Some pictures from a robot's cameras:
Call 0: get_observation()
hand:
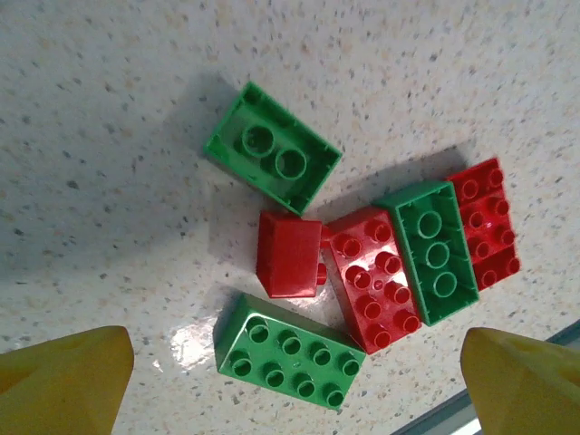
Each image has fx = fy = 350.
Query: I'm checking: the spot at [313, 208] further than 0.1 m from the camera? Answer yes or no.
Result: yes
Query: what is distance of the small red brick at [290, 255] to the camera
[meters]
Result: 0.137 m
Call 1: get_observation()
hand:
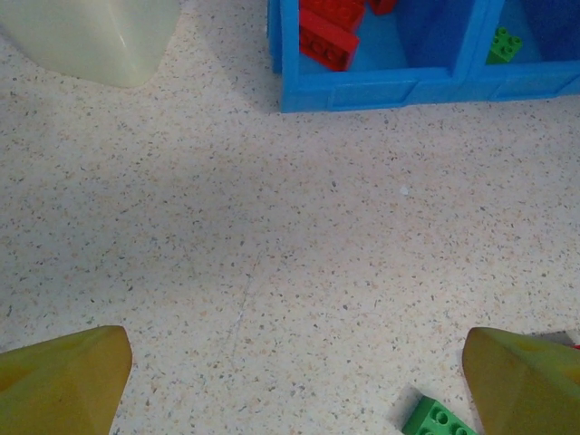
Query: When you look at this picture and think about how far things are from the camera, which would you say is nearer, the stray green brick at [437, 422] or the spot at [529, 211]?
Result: the stray green brick at [437, 422]
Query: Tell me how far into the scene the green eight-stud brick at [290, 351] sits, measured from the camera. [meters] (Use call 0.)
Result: 0.154 m
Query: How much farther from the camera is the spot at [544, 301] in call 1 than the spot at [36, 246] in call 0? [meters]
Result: 0.152 m
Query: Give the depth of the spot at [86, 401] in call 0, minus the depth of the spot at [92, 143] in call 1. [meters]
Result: -0.229 m
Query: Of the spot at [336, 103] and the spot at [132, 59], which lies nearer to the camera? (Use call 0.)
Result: the spot at [132, 59]
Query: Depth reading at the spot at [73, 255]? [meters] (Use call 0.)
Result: 0.145 m
